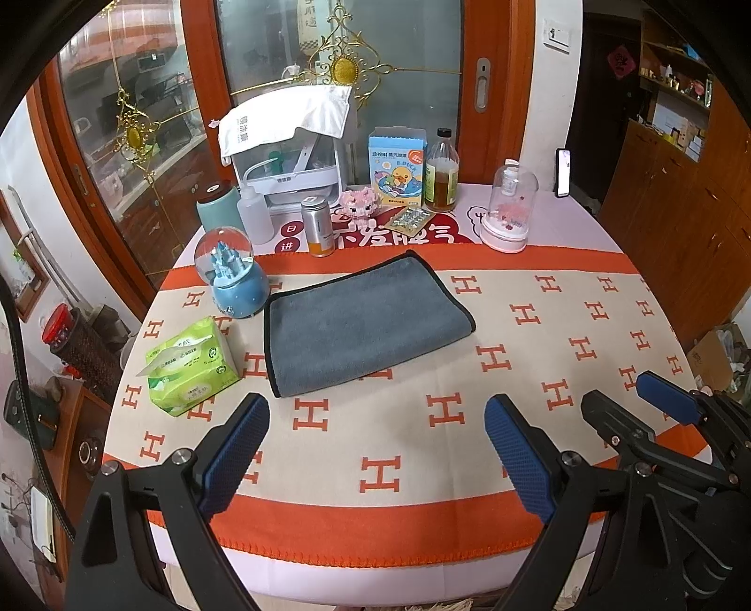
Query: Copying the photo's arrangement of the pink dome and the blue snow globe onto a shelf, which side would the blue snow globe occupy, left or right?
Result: left
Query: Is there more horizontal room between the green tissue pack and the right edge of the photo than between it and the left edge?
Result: yes
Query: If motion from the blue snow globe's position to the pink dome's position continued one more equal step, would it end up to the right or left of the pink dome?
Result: right
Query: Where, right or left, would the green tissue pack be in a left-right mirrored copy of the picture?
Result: right
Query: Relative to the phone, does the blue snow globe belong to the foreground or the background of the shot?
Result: the foreground
